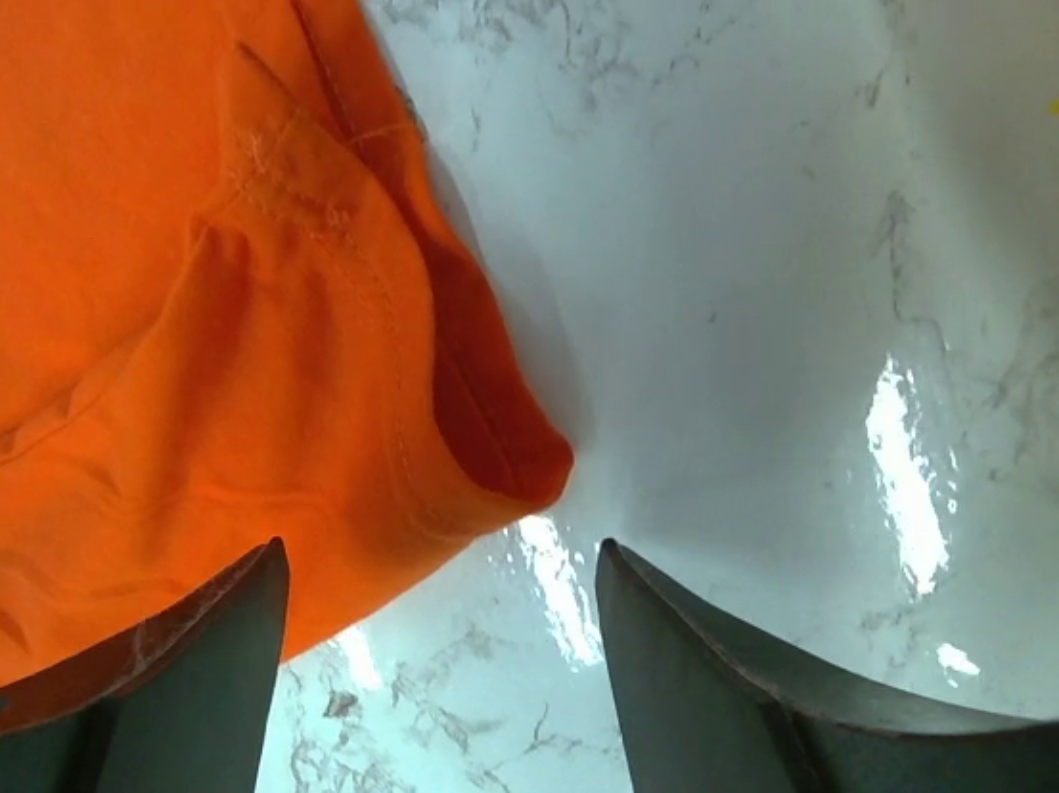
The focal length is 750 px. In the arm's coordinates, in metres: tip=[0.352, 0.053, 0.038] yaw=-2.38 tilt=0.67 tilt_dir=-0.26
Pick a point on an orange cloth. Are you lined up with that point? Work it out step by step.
Orange cloth: at (171, 313)
Going straight down, the gripper lands at: (465, 538)
Offset right in the picture ≈ -0.061 m
Offset up in the picture ≈ 0.047 m
Picture right, in the arm's axes = (cos(yaw), sin(yaw)) = (cos(-2.38), sin(-2.38)) = (-0.724, -0.690)
Picture up, in the arm's axes = (-sin(yaw), cos(yaw)) = (0.690, -0.724)
Move = offset right × picture right + offset up × picture up = -0.061 × (-0.724, -0.690) + 0.047 × (0.690, -0.724) = (0.077, 0.008) m
Goal = tip + move = (0.352, 0.053) + (0.077, 0.008) = (0.429, 0.061) m
Distance to move = √(0.077² + 0.008²) = 0.077 m
Lined up (within 0.02 m)? 0.077 ≥ 0.02, so no
